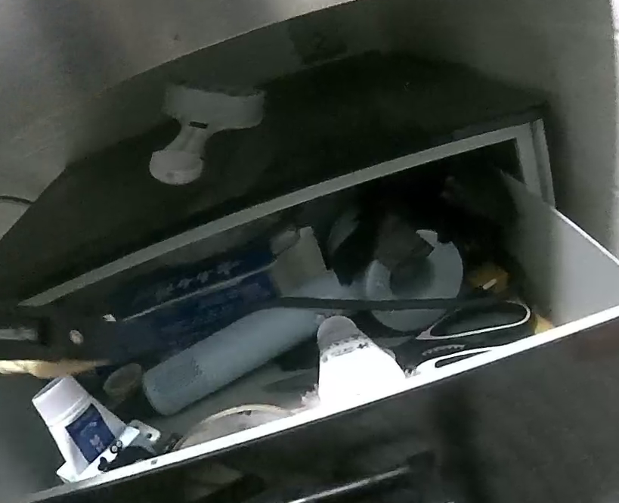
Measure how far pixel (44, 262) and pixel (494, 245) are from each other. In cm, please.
Approximately 31.6 centimetres.
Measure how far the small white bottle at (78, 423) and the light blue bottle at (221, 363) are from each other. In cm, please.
Approximately 11.1 centimetres.
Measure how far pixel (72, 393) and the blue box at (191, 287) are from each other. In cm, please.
Approximately 12.9 centimetres.
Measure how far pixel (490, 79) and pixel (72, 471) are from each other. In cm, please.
Approximately 41.0 centimetres.
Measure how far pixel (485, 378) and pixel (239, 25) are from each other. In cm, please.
Approximately 15.8 centimetres.
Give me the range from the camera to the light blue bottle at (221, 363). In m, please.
Approximately 0.387 metres.
